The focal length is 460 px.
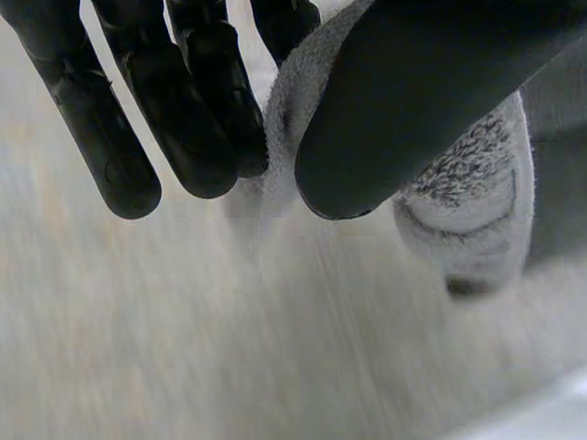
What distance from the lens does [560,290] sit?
0.722m

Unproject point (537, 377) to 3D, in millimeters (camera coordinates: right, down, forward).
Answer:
(351, 227, 697)

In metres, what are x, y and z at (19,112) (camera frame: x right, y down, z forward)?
(-0.312, -0.122, 0.499)

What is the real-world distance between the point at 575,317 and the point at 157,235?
629mm

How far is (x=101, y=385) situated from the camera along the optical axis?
1.690 feet

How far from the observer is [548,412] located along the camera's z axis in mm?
658

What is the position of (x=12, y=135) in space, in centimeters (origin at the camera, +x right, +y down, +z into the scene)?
(-31.7, -9.5, 49.6)

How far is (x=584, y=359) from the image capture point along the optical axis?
0.725 m

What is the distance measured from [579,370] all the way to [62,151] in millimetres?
782

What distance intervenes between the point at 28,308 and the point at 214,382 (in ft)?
0.750

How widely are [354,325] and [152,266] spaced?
27.1 centimetres

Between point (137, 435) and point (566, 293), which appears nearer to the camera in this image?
point (137, 435)

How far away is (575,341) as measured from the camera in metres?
0.723

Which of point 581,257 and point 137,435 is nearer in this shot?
point 137,435

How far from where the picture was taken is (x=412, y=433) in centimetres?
63.1

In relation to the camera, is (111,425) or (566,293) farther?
(566,293)

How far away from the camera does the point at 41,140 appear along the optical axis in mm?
505

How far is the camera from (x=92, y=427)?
1.676 ft

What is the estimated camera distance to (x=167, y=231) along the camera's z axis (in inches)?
21.47

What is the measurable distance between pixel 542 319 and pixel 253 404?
17.56 inches

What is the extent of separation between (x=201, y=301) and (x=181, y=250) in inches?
2.64
